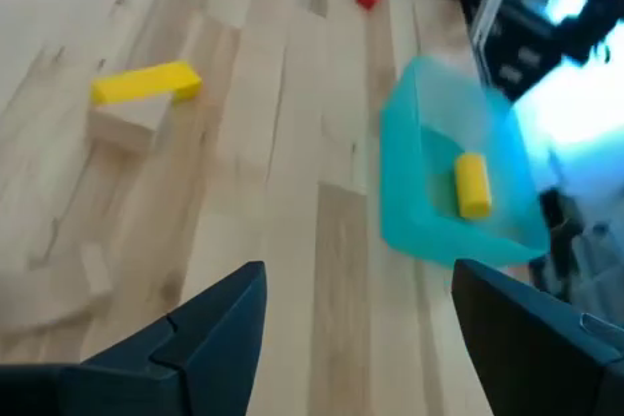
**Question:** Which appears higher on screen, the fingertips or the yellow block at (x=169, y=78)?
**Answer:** the yellow block at (x=169, y=78)

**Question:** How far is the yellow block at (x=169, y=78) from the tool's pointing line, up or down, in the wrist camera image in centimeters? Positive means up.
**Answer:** 3.5

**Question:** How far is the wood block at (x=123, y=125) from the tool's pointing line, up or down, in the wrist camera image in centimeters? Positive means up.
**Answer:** 1.0

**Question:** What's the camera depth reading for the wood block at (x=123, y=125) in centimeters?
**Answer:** 27.4

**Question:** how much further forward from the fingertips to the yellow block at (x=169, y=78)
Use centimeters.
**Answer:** 23.6

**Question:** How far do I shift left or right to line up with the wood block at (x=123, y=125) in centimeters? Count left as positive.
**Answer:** 13.5

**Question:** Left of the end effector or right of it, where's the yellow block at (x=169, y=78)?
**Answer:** left

